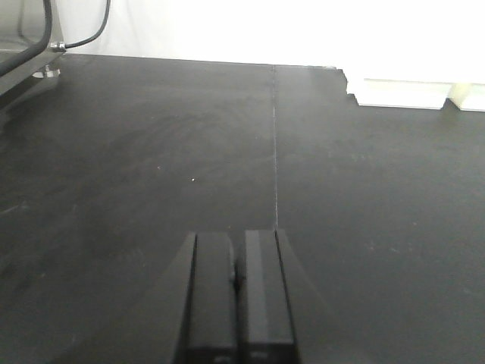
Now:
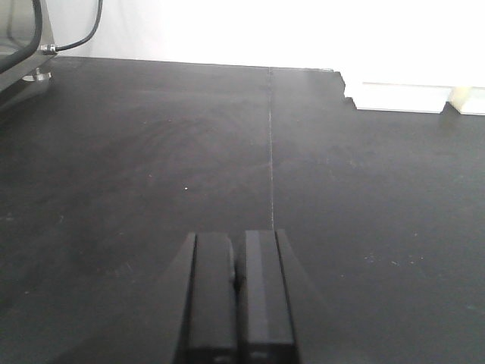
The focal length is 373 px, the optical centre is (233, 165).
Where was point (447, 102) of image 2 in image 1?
[447, 99]
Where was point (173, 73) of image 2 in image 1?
[178, 70]
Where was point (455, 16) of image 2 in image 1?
[457, 14]
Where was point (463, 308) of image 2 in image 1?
[459, 291]
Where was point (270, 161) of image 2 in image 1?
[274, 154]
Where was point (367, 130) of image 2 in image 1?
[369, 125]
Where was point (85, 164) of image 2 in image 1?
[95, 157]
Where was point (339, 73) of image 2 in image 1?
[341, 70]
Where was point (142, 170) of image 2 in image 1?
[150, 162]
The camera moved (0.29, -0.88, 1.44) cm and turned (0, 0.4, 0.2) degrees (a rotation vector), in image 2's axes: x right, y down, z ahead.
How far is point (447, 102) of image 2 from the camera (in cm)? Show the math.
Same point in image 1: (447, 99)
Lens distortion: small
Without the rotation = (447, 99) rotated by (0, -0.4, -0.2) degrees = (443, 99)
Disparity in x = 443 − 447 = -4 px, too small to triangulate
Estimated depth ≈ 62.6 cm
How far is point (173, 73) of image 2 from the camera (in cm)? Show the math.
Same point in image 1: (178, 70)
Lens distortion: small
Without the rotation = (178, 70) rotated by (0, -0.4, -0.2) degrees = (175, 70)
Disparity in y = 70 − 73 = -3 px, too small to triangulate
Estimated depth ≈ 72.1 cm
